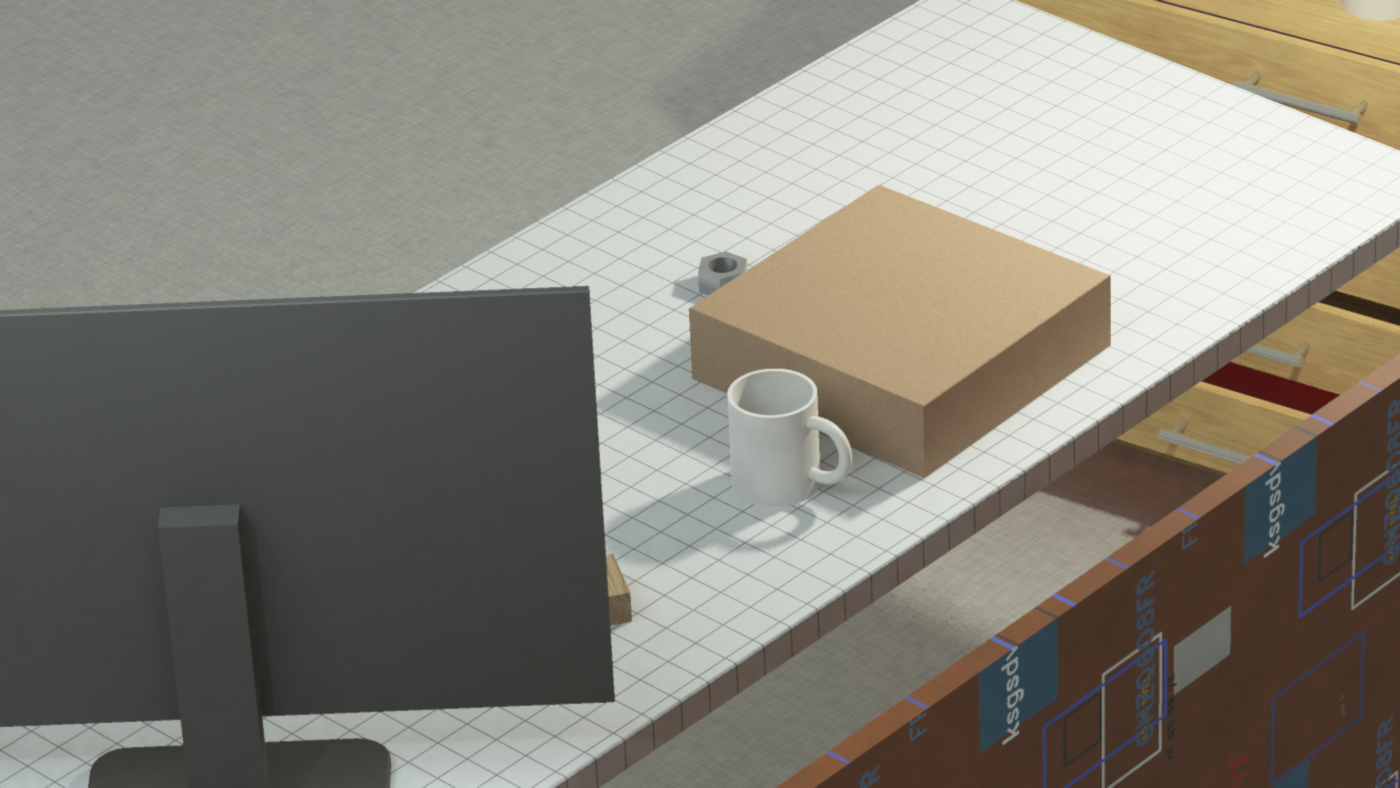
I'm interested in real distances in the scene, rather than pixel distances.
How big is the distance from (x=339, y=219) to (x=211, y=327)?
7.961ft

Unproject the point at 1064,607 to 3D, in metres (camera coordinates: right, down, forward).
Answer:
(0.257, 0.151, 3.776)

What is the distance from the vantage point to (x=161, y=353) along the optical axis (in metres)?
3.64

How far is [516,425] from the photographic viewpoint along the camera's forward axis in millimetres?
3678

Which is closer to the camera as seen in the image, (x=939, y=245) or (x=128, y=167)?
(x=939, y=245)

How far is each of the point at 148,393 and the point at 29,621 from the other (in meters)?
0.21

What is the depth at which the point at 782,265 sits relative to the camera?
4348 millimetres

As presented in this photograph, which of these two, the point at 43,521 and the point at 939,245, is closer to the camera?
the point at 43,521

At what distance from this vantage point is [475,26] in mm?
6418

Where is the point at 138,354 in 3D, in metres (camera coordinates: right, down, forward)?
(-0.382, -0.027, 3.643)

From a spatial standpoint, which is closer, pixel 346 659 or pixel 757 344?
pixel 346 659

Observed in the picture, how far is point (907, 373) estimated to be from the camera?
4.21 m

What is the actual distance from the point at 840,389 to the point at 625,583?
0.917 ft

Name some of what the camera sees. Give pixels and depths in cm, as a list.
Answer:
- nut [719, 270]: 446.1 cm

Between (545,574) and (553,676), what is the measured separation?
0.09 metres

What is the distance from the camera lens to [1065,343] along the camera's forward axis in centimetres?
429.7

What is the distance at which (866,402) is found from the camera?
13.802ft

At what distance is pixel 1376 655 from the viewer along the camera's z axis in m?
4.13
